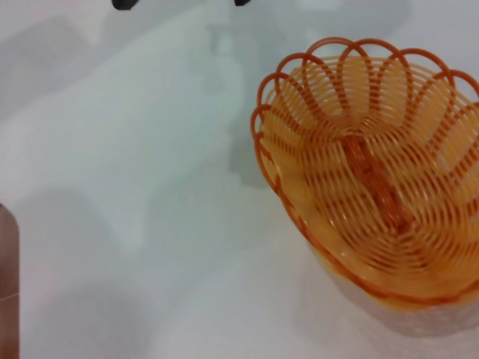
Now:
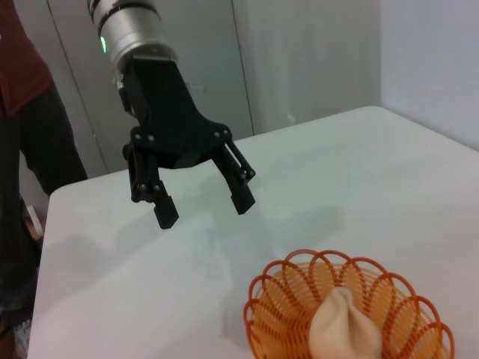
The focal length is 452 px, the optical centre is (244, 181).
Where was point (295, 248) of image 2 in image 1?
[315, 39]
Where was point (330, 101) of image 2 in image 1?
out of view
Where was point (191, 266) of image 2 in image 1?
[182, 61]
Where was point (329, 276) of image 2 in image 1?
[364, 74]
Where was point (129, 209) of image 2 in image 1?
out of view
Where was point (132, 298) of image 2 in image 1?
[110, 100]
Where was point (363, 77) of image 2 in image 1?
out of view
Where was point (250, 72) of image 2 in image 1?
out of view
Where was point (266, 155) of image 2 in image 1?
out of view
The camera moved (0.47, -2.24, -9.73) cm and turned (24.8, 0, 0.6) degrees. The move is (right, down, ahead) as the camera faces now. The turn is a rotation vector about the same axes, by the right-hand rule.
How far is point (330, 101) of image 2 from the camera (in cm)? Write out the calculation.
In image 1: out of view, so can't triangulate
Depth by eye: about 119.4 cm
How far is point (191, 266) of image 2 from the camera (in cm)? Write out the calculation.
In image 1: (182, 61)
Lens distortion: small
Corrected for the turn = (182, 61) rotated by (-24.8, 0, -0.6) degrees = (183, 261)
Shift in x = 183 - 191 = -8 px, too small to triangulate
Depth by eye: about 50.2 cm
